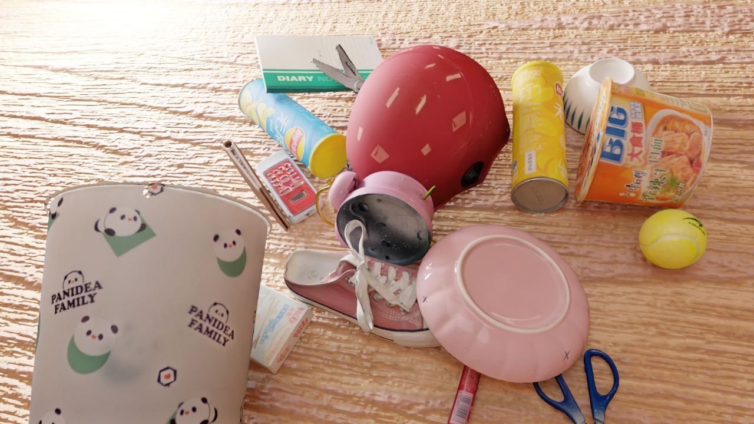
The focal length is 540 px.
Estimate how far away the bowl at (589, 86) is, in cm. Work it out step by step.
Endpoints: (565, 122), (641, 71)
Physical size ≈ 12.4 cm
Size in the image = sqrt((641 - 565)^2 + (122 - 71)^2) = 92 px
Distance = focal length * physical size / size in the image = 540 * 12.4 / 92 = 72.8 cm
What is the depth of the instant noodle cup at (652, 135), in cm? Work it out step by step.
Endpoints: (662, 93), (631, 204)
Physical size ≈ 13.4 cm
Size in the image = sqrt((662 - 631)^2 + (204 - 93)^2) = 115 px
Distance = focal length * physical size / size in the image = 540 * 13.4 / 115 = 62.9 cm
